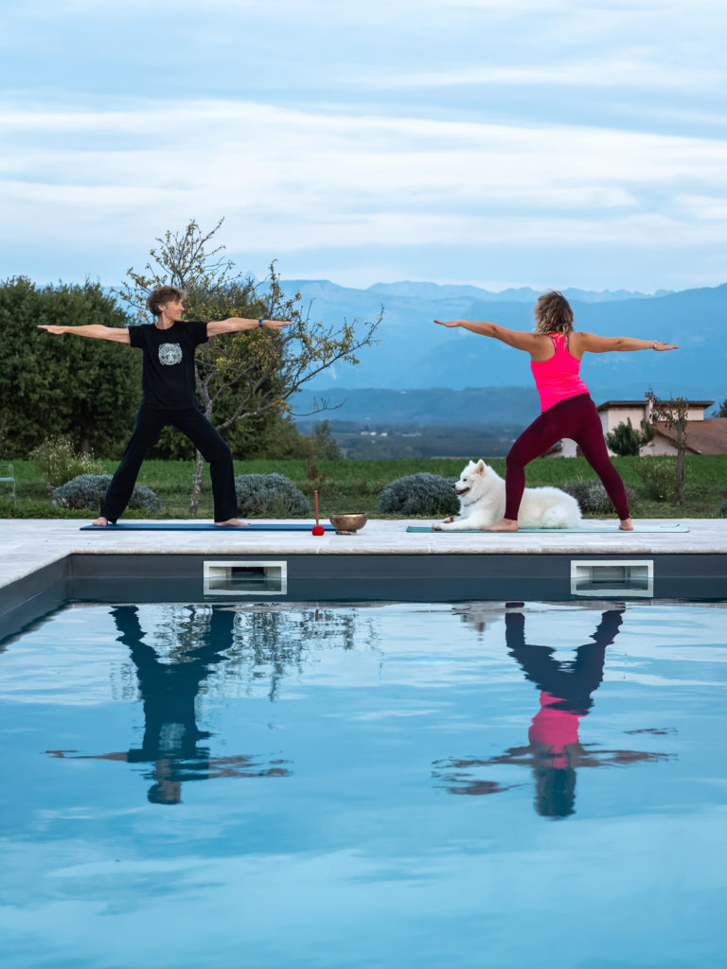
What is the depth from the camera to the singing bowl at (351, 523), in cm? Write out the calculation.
Edge pixels: (329, 521), (367, 519)
Actual span parallel to the image plane ≈ 35.0 cm
Apparent span = √((367 - 329)² + (521 - 519)²) = 38 px
Focal length ≈ 1170 px
Depth = focal length · actual span / apparent span = 1170 · 35.0 / 38 = 1077.6 cm
